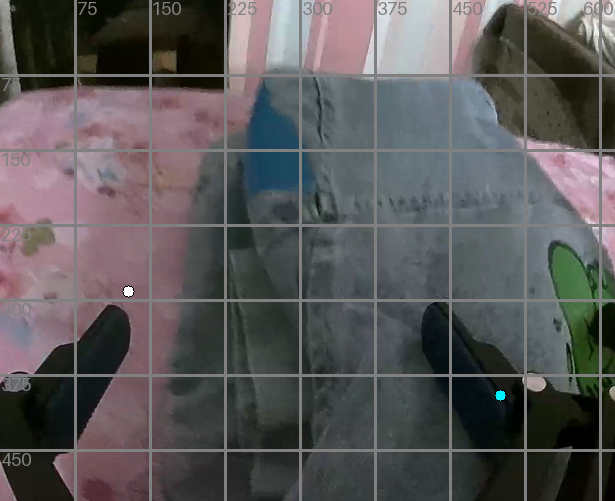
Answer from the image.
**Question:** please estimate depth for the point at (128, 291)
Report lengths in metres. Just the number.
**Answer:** 0.168

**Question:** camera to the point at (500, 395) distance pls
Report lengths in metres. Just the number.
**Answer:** 0.071

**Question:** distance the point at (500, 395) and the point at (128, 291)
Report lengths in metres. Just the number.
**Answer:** 0.169

